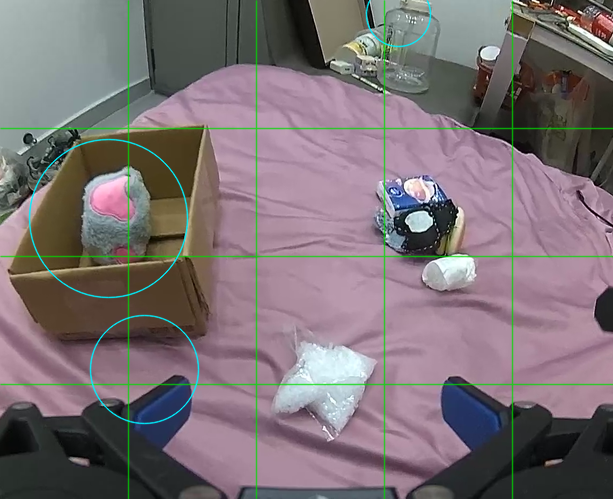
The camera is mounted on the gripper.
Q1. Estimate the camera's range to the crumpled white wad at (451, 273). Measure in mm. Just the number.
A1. 342

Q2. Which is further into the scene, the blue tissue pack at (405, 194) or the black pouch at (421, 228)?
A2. blue tissue pack

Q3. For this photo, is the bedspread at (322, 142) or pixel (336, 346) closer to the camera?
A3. pixel (336, 346)

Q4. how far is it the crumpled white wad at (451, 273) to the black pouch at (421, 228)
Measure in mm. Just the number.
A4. 66

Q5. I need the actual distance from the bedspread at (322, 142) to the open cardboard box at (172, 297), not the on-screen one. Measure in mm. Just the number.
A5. 354

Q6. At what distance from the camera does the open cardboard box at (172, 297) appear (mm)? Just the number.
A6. 285

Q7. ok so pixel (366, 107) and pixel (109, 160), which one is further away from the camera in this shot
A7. pixel (366, 107)

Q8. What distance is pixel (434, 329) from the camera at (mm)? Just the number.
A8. 343

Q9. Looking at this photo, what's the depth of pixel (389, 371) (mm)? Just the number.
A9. 314

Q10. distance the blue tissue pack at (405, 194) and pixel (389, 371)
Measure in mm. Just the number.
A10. 225

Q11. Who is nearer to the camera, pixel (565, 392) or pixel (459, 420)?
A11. pixel (459, 420)

